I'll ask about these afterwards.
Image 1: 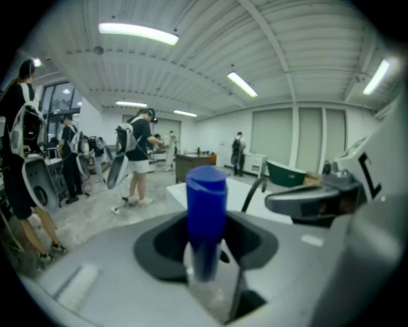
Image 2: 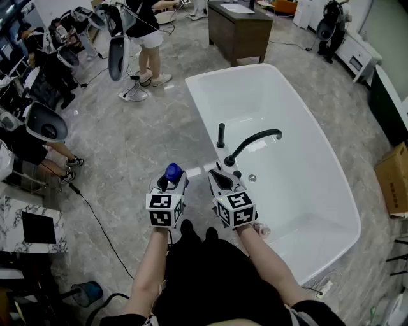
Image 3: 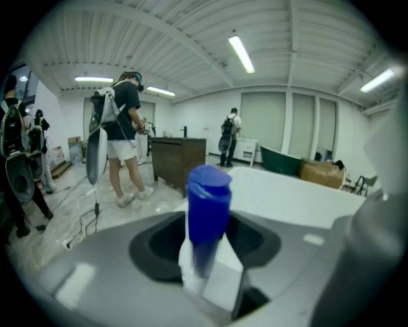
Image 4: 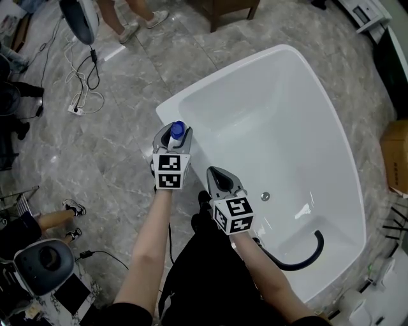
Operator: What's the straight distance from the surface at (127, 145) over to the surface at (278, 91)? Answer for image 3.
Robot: Somewhere around 4.17 meters.
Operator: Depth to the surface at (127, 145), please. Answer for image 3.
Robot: The camera is 0.80 meters from the surface at (127, 145).
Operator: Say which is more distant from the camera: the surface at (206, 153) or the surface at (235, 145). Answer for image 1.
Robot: The surface at (206, 153) is farther.
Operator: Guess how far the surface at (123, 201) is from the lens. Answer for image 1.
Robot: I'd estimate 1.31 meters.
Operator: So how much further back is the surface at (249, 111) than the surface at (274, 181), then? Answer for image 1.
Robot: Just about 0.96 meters.
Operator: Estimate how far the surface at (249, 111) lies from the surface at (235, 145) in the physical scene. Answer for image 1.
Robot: Close to 1.95 meters.
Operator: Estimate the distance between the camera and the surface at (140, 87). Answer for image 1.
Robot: I'd estimate 2.29 meters.
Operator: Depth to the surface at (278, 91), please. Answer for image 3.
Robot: Close to 2.27 meters.
